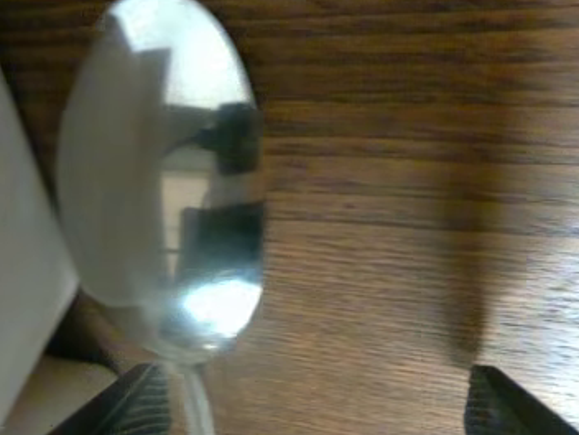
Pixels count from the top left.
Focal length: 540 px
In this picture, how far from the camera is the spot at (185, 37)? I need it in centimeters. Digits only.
8.4

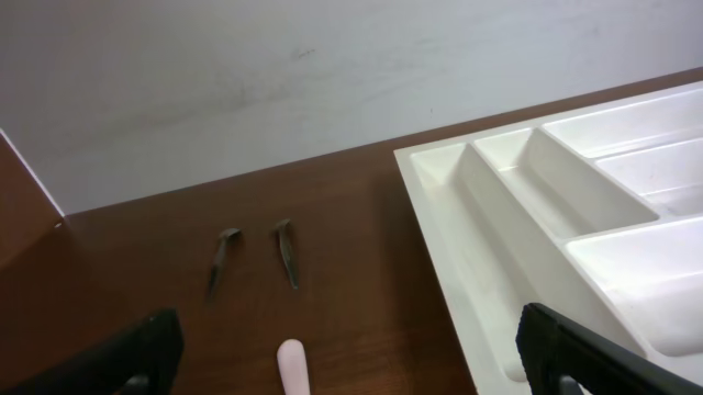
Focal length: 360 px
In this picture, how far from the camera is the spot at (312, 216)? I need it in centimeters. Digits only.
46.2

